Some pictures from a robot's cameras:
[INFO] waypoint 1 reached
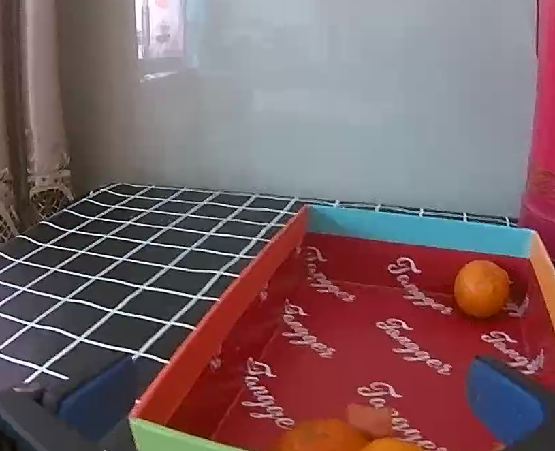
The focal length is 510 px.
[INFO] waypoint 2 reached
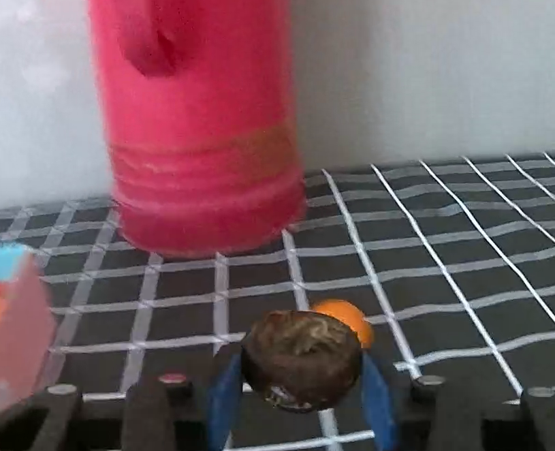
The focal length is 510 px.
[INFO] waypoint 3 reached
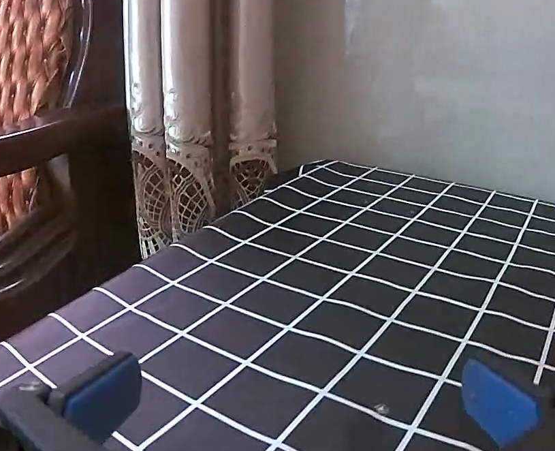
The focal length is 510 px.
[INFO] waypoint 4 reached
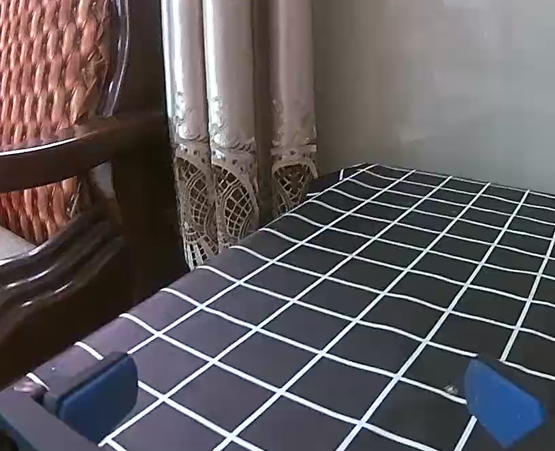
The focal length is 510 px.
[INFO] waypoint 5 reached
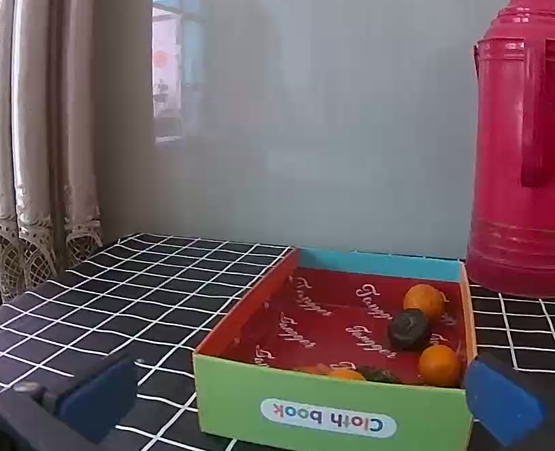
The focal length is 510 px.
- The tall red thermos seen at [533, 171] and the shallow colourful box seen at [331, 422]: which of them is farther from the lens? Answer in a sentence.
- Between the tall red thermos seen at [533, 171] and the shallow colourful box seen at [331, 422], the object deeper in the scene is the tall red thermos.
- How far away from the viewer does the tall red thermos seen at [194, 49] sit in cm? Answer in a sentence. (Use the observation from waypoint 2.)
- The tall red thermos seen at [194, 49] appears at a camera distance of 29.4 centimetres.
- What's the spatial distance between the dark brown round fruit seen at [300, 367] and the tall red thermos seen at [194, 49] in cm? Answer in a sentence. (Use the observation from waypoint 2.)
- The direct distance between the dark brown round fruit seen at [300, 367] and the tall red thermos seen at [194, 49] works out to 23.0 centimetres.
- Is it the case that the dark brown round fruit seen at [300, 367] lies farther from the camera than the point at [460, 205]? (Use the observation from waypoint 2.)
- No
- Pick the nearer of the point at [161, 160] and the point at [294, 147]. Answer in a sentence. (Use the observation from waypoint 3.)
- In the comparison between the point at [161, 160] and the point at [294, 147], the closer to the camera is the point at [161, 160].
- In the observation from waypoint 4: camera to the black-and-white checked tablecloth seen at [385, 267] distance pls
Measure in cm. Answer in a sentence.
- The depth at the black-and-white checked tablecloth seen at [385, 267] is 37.6 centimetres.
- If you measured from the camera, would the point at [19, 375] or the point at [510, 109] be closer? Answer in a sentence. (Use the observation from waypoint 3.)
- Measured from the camera, the closer of the point at [19, 375] and the point at [510, 109] is the point at [19, 375].
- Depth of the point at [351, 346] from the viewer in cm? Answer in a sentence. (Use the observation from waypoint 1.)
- Along the camera's viewing axis, the point at [351, 346] is 30.1 centimetres out.
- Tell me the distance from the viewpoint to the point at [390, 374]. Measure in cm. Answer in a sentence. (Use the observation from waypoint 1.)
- The picture puts the point at [390, 374] at a depth of 27.4 centimetres.
